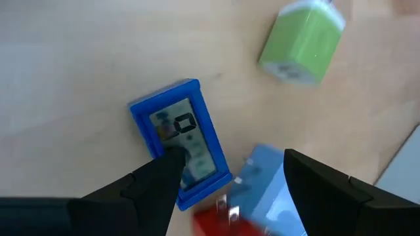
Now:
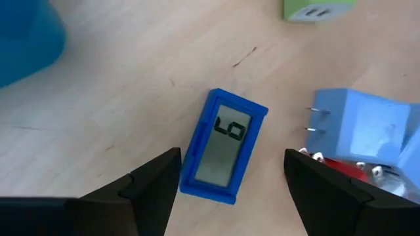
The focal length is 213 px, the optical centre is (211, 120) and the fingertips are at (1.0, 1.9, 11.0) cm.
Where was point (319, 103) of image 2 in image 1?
[255, 158]
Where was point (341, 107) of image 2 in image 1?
[273, 170]
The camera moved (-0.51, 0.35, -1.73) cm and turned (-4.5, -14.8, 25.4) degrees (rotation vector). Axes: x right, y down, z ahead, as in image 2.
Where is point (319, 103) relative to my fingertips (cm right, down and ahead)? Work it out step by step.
In image 1: (255, 158)
Lens distortion: small
With the camera's turn undone = (255, 158) rotated by (4.5, 14.8, -25.4) degrees = (325, 107)
Parallax in x = 325 − 319 = 6 px, too small to triangulate
Estimated depth ≈ 14.9 cm
Right of the camera = (x − centre x) × depth ÷ focal length = (319 − 211) × 14.9 ÷ 213 = 7.6 cm
Down from the camera = (y − centre y) × depth ÷ focal length = (103 − 120) × 14.9 ÷ 213 = -1.2 cm
From the fingertips = (right, down, depth) − fingertips = (7.6, -1.2, 14.9) − (1.0, 1.9, 11.0) = (6.6, -3.1, 3.9) cm
If I closed now, would that point be between the fingertips? no
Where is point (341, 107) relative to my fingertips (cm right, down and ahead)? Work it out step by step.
In image 1: (273, 170)
Lens distortion: small
With the camera's turn undone = (273, 170) rotated by (4.5, 14.8, -25.4) degrees = (351, 110)
Parallax in x = 351 − 341 = 10 px
Pixels from centre = 351 − 211 = 140 px
Depth = (focal length × move right − pixels from centre × move ahead) ÷ parallax = (213 × (-0.51) − 140 × (-1.73)) ÷ 10 = (-108.63 − (-242.2)) ÷ 10 = 133.57 ÷ 10 = 13.4 cm
Right of the camera = (x − centre x) × depth ÷ focal length = (341 − 211) × 13.4 ÷ 213 = 8.2 cm
Down from the camera = (y − centre y) × depth ÷ focal length = (107 − 120) × 13.4 ÷ 213 = -0.8 cm
From the fingertips = (right, down, depth) − fingertips = (8.2, -0.8, 13.4) − (1.0, 1.9, 11.0) = (7.2, -2.7, 2.4) cm
If I closed now, would that point be between the fingertips? no
